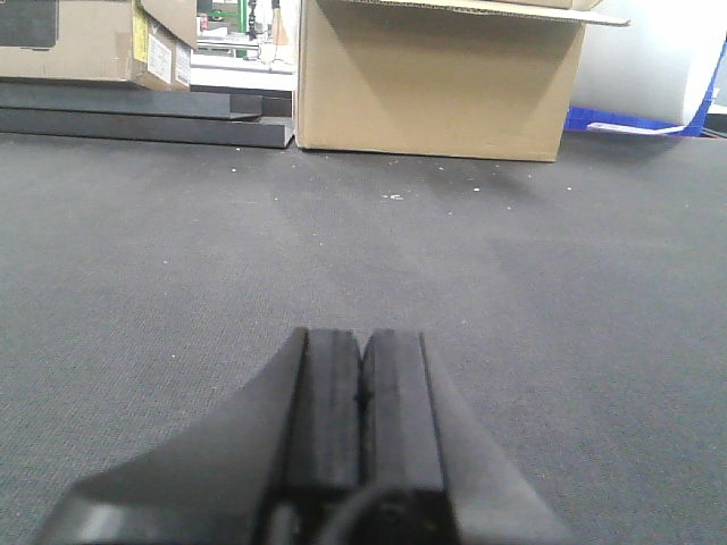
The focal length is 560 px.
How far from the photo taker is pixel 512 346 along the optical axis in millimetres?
401

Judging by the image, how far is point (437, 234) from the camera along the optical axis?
60.5cm

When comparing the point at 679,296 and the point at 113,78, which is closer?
the point at 679,296

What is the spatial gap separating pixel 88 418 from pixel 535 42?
84.3cm

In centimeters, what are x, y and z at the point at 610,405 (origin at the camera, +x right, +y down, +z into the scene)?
(15.9, 9.6, 34.6)

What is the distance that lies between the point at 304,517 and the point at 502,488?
2.6cm

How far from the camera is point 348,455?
82mm

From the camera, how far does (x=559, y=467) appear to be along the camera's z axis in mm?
293

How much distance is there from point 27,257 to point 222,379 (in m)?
0.251

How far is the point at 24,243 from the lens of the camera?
50.5cm

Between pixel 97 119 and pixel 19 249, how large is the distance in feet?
1.526

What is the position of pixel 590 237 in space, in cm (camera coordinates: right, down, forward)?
(26.7, -1.2, 62.9)

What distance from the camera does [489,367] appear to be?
1.232ft

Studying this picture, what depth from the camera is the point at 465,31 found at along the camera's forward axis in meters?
0.870

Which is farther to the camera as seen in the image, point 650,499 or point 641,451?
point 641,451

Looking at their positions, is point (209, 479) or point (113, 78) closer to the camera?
point (209, 479)

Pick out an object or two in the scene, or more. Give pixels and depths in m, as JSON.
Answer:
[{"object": "cardboard box", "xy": [437, 77], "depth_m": 0.893}]

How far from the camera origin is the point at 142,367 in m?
0.342
